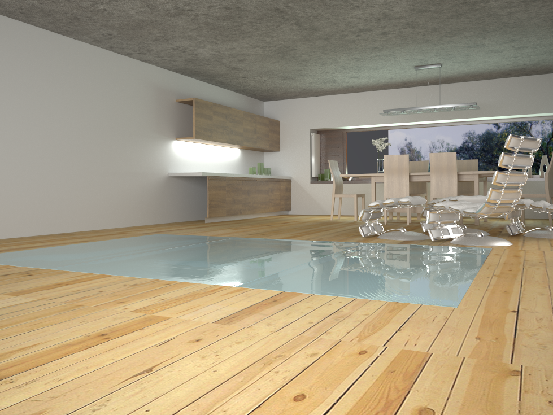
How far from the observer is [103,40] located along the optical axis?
6.32m

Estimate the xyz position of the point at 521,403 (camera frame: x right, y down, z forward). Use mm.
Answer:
(579, 463, 1208)

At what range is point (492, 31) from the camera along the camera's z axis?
240 inches

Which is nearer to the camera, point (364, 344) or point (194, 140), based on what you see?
point (364, 344)

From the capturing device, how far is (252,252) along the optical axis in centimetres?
416

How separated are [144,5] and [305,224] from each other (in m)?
3.78

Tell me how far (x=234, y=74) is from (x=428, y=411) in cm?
765

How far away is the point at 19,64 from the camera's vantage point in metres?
5.58

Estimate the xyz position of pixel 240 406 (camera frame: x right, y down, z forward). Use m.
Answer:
(-0.08, 0.47, 1.19)

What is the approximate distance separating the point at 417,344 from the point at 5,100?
5374 millimetres

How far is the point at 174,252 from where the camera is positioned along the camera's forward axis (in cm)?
419

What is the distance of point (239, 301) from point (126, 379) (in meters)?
0.97

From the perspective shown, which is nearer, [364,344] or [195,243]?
[364,344]

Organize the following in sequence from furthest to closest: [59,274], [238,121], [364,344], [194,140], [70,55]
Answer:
[238,121] > [194,140] > [70,55] > [59,274] > [364,344]

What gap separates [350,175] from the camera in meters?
7.81

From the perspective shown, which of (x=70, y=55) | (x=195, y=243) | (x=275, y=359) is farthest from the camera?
(x=70, y=55)

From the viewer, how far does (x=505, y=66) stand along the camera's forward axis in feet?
26.0

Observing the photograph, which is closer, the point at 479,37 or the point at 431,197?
the point at 479,37

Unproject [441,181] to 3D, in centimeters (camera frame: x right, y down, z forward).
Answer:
(230, -36, 699)

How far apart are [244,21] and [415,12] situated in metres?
1.90

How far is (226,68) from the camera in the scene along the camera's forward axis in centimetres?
786

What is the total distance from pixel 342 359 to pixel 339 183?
281 inches

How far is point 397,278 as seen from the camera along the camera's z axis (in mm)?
2878
